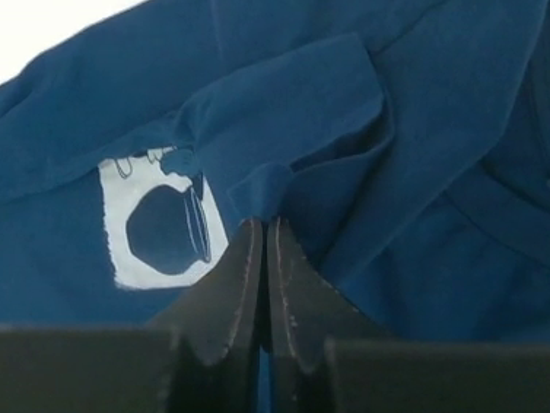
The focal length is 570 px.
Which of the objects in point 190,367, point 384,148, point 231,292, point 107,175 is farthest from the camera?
point 107,175

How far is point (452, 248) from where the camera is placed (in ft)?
0.862

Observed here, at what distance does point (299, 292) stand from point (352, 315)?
12 mm

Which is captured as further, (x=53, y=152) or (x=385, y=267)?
(x=53, y=152)

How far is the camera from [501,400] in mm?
32

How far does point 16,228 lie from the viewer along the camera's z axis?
1.557 feet

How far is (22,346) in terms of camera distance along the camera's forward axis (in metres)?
0.034

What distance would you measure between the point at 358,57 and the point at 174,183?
0.558ft

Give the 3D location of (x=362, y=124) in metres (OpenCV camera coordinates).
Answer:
(0.035, -0.033, 0.227)

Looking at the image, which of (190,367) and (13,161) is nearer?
(190,367)

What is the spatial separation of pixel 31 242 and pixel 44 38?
0.165 metres

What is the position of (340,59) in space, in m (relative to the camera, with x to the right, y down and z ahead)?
(0.028, -0.063, 0.240)

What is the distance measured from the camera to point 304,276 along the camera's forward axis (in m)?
0.103

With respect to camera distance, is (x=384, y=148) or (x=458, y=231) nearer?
(x=384, y=148)

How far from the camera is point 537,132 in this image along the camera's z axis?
238 mm

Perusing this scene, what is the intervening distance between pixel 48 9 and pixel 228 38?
21.1 centimetres

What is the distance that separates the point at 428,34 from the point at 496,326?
0.129 m

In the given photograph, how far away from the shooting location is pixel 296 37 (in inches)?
11.03

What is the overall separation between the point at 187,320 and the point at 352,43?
18.5cm

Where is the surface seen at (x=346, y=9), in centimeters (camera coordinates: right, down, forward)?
(3.5, -9.5, 27.0)

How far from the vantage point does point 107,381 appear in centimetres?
3.3

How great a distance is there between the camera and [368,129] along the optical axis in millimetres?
228

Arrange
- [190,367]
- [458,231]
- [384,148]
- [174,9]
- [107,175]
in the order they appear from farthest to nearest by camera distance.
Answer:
[107,175]
[174,9]
[458,231]
[384,148]
[190,367]
